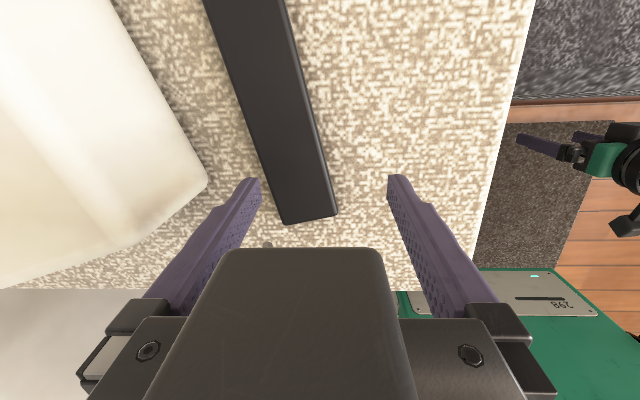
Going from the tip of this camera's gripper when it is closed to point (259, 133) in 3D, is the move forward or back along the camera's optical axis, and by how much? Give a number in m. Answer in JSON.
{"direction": "forward", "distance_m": 0.023}

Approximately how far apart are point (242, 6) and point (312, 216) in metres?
0.150

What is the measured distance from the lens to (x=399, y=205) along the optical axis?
133mm

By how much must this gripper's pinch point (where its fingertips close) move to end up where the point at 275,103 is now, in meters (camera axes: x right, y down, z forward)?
(-0.033, -0.059, 0.014)

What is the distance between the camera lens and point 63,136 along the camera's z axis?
11.7 cm

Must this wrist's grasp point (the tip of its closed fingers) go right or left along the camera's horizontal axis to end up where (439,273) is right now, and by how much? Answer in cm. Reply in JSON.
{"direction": "right", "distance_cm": 3.8}

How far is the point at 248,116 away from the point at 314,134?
4.9cm

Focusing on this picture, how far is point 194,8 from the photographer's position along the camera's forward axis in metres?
0.173

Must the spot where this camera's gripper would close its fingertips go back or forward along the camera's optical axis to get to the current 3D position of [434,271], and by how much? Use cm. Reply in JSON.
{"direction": "back", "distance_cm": 7.9}

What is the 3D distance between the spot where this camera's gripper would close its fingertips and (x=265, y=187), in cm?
7.5

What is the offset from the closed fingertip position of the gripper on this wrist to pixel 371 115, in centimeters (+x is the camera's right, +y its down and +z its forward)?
(3.7, -5.5, 2.7)

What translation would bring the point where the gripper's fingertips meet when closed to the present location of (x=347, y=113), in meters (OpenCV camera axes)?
(0.019, -0.057, 0.027)

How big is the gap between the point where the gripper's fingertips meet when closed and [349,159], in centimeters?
5.3

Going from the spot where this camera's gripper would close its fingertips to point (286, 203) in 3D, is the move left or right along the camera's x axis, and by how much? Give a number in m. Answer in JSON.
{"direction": "left", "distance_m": 0.030}

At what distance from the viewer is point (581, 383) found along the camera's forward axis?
10.03 inches

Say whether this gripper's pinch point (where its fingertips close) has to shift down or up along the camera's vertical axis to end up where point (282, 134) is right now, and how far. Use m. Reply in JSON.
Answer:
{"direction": "up", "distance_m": 0.040}

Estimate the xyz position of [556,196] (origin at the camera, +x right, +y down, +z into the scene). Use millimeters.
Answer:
(871, -13, 961)

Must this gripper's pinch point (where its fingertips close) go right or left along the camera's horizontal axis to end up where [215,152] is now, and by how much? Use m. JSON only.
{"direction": "left", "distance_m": 0.088}

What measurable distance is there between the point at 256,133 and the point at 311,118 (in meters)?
0.042

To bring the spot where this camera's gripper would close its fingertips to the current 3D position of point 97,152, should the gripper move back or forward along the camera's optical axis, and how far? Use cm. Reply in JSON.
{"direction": "back", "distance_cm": 4.0}
